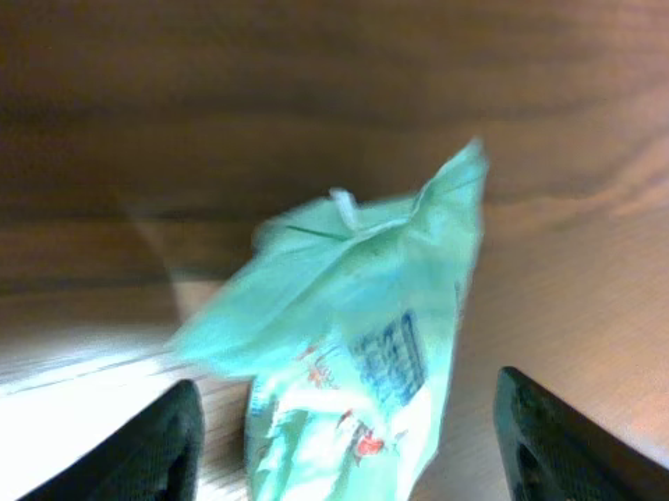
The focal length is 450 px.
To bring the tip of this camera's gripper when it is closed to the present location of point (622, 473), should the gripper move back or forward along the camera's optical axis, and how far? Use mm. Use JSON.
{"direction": "back", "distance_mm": 39}

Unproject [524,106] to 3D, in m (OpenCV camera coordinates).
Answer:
(0.065, -0.049, 0.154)

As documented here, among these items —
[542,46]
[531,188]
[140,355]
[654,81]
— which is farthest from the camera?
[654,81]

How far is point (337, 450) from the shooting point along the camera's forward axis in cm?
12.3

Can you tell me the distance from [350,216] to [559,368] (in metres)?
0.17

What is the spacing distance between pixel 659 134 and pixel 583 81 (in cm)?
7.5

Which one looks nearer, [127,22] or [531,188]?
[127,22]

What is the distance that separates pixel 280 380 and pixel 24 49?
88 mm

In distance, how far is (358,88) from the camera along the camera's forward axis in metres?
0.12

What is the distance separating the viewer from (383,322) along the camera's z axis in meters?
0.12

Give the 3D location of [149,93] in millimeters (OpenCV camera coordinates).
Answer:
(-38, -32, 93)

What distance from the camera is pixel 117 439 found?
0.07 metres

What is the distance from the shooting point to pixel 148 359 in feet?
0.36

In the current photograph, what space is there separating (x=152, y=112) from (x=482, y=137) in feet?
0.34

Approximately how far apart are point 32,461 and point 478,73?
0.16 m

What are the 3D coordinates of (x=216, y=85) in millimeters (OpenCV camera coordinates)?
(-26, -36, 99)

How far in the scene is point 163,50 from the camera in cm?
9.1

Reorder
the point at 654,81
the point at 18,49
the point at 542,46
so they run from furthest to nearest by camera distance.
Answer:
the point at 654,81
the point at 542,46
the point at 18,49

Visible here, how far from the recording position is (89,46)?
0.278ft

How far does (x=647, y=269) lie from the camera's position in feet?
0.81

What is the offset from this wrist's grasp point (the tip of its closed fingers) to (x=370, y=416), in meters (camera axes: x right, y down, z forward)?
(0.009, 0.009, 0.023)

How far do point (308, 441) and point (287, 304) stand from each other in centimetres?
4.0

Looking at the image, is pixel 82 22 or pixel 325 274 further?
pixel 325 274

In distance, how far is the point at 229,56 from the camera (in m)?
0.10

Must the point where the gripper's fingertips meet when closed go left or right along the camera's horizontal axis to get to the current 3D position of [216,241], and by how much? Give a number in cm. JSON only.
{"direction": "left", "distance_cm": 2.9}

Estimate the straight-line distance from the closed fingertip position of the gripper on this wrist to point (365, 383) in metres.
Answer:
0.02

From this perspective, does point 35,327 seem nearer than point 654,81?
Yes
